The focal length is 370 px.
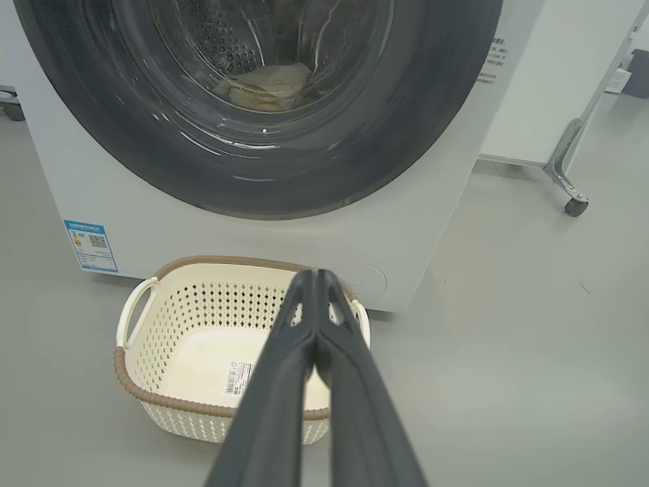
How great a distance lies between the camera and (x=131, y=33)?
15.58 inches

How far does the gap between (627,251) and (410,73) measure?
99.4 centimetres

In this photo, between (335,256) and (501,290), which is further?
(501,290)

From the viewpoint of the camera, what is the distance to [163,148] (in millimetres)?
446

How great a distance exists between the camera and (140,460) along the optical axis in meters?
0.464

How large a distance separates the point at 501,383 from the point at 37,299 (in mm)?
814

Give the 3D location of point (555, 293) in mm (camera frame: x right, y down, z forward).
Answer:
(520, 112, 832)

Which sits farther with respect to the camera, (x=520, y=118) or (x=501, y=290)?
(x=520, y=118)

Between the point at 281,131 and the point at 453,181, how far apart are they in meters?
0.240

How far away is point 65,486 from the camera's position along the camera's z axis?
0.427 meters

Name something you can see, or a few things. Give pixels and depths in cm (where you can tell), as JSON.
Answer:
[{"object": "dark bin", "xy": [646, 69], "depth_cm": 283.0}, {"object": "clothes", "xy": [264, 89], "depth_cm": 55.4}, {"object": "perforated steel drum", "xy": [211, 35]}]

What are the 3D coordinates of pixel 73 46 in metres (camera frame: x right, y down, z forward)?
(-0.272, -0.213, 0.368)

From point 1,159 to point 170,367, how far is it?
86.3 centimetres

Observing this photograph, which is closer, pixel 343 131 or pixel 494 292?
pixel 343 131

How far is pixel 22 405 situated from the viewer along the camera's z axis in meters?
0.487

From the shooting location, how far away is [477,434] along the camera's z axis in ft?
1.811

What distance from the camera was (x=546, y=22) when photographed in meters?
0.942

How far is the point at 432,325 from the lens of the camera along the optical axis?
0.702 m
